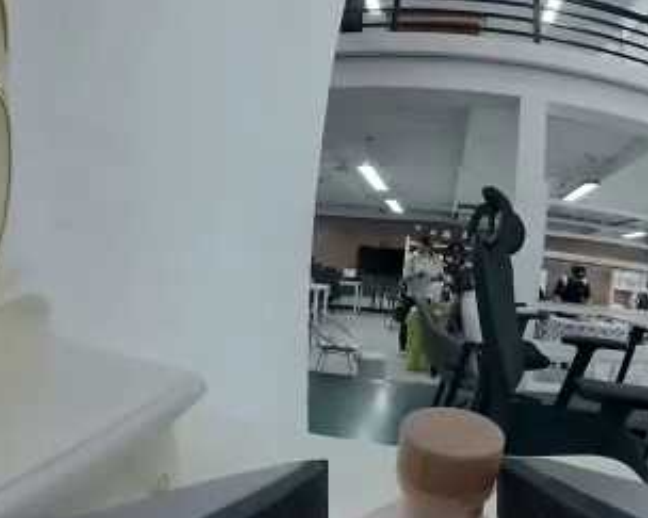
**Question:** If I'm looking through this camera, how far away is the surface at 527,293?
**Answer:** 198.0 centimeters

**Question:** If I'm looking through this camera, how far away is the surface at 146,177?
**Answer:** 28.5 centimeters

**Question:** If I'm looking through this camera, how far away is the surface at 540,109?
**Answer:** 196.6 centimeters

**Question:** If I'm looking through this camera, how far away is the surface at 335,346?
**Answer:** 265.5 centimeters

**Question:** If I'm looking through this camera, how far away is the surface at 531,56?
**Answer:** 192.0 centimeters

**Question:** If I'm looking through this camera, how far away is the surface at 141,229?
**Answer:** 28.5 centimeters

